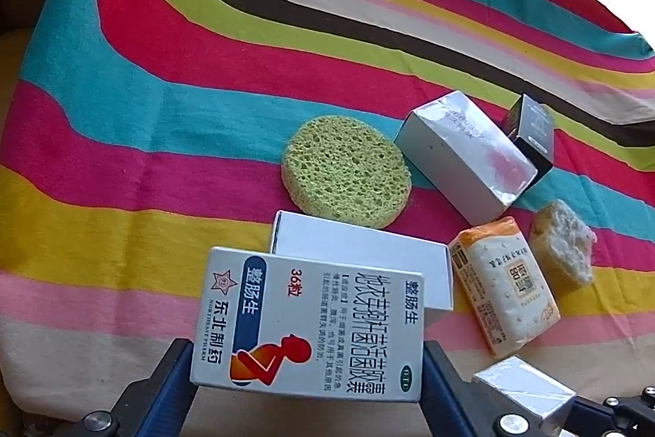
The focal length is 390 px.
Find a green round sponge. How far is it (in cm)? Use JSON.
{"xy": [343, 170], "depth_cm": 21.8}
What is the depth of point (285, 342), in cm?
10.2
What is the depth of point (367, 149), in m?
0.232
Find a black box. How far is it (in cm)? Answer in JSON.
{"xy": [527, 122], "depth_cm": 26.3}
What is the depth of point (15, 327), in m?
0.141
